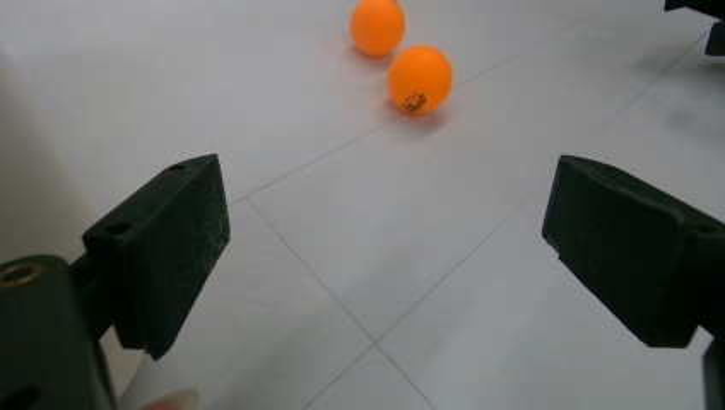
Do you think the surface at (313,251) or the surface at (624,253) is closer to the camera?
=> The surface at (624,253).
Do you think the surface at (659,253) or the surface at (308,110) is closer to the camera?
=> The surface at (659,253).
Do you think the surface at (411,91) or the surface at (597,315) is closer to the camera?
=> The surface at (597,315).
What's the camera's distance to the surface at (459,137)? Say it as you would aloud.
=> Two hundred thirty-two millimetres.
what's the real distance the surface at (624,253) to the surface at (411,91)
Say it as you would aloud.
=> One hundred sixty-three millimetres.
